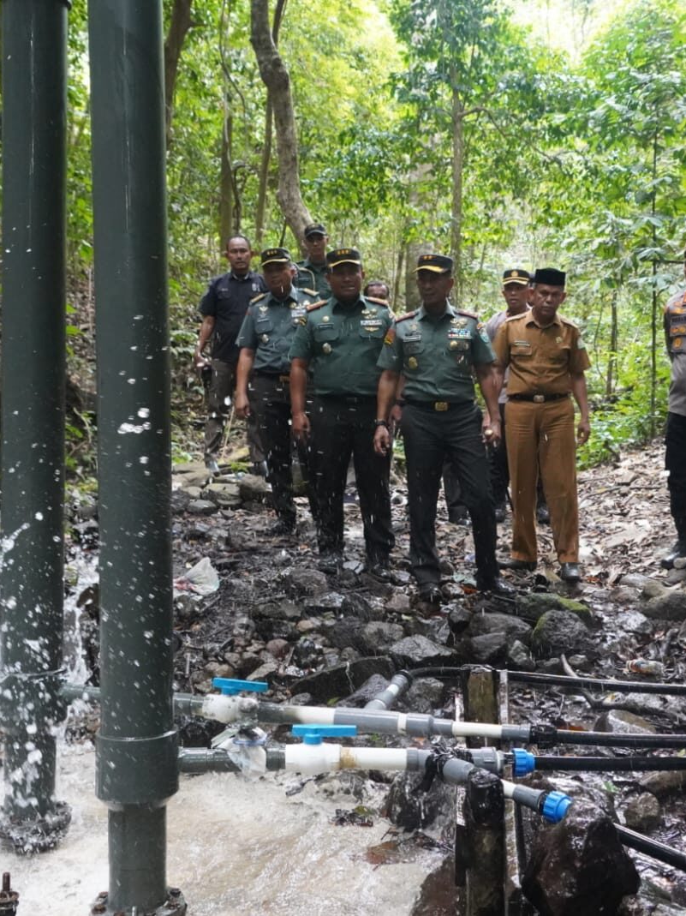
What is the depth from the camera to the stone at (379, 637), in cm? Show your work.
Opposite edges: (354, 637), (403, 637)
True size parallel to the image plane ≈ 24.9 cm
Size in the image = 403 - 354 = 49 px
Focal length ≈ 910 px
Distance = focal length · true size / size in the image = 910 · 24.9 / 49 = 462.4 cm
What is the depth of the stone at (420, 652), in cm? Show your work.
Opposite edges: (387, 654), (451, 648)
True size parallel to the image plane ≈ 30.5 cm
Size in the image = √((451 - 387)² + (654 - 648)²) = 64 px
Distance = focal length · true size / size in the image = 910 · 30.5 / 64 = 433.7 cm
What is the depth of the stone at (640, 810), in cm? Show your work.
Opposite edges: (644, 792), (644, 832)
True size parallel to the image plane ≈ 12.6 cm
Size in the image = 832 - 792 = 40 px
Distance = focal length · true size / size in the image = 910 · 12.6 / 40 = 286.6 cm
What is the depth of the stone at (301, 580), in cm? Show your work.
Opposite edges: (281, 581), (328, 582)
True size parallel to the image plane ≈ 29.3 cm
Size in the image = √((328 - 281)² + (582 - 581)²) = 47 px
Distance = focal length · true size / size in the image = 910 · 29.3 / 47 = 567.3 cm
